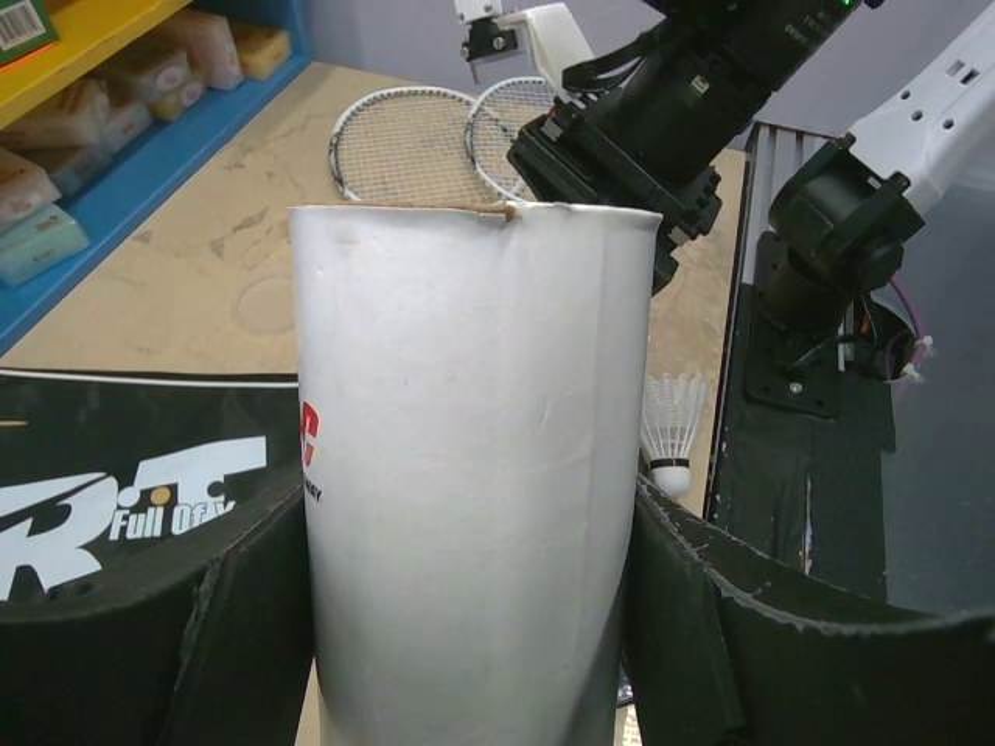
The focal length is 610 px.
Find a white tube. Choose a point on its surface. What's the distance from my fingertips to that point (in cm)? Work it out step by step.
Where the fingertips would meet: pixel (473, 478), depth ≈ 14.8 cm
White tube: pixel (474, 334), depth ≈ 7.8 cm
Forward = object depth − fingertip depth = 7.8 − 14.8 = -7.0 cm
Right of the fingertips ≈ 0.4 cm
Down from the fingertips ≈ -3.0 cm
Total distance = √(forward² + right² + down²) = √((-7.0)² + 0.4² + (-3.0)²) = 7.6 cm
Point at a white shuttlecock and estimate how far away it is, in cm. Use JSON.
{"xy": [672, 400], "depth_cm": 43.1}
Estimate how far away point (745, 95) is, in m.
0.260
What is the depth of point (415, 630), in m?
0.088
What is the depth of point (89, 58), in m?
0.467
